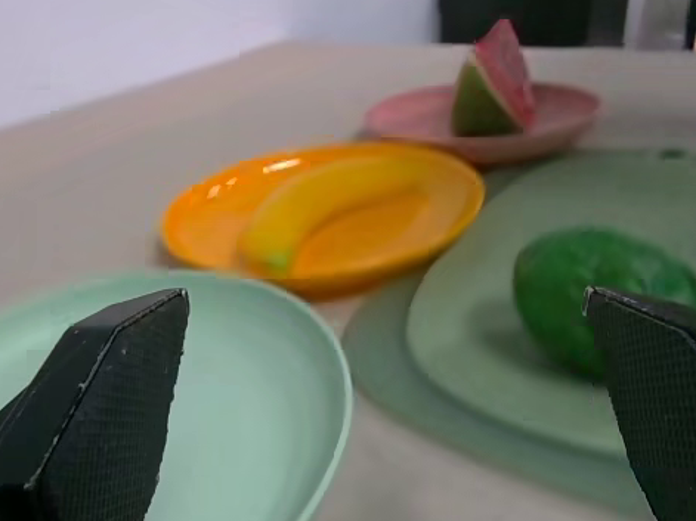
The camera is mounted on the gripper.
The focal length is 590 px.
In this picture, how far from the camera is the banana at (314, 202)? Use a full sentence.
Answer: Seen from the camera, the banana at (314, 202) lies at a depth of 14.9 inches.
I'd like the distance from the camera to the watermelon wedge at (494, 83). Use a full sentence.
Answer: The watermelon wedge at (494, 83) lies at roughly 16.2 inches from the camera.
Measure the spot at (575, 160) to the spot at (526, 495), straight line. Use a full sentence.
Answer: The distance of the spot at (575, 160) from the spot at (526, 495) is about 11.6 inches.
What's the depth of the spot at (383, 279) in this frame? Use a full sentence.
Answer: The photo places the spot at (383, 279) at a depth of 11.4 inches.
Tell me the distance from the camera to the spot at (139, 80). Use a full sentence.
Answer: Seen from the camera, the spot at (139, 80) lies at a depth of 31.8 inches.
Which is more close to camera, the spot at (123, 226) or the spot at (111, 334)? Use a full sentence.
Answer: Out of the spot at (123, 226) and the spot at (111, 334), closest to the camera is the spot at (111, 334).
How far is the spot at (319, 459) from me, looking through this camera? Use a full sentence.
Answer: The spot at (319, 459) has a depth from the camera of 7.2 inches.
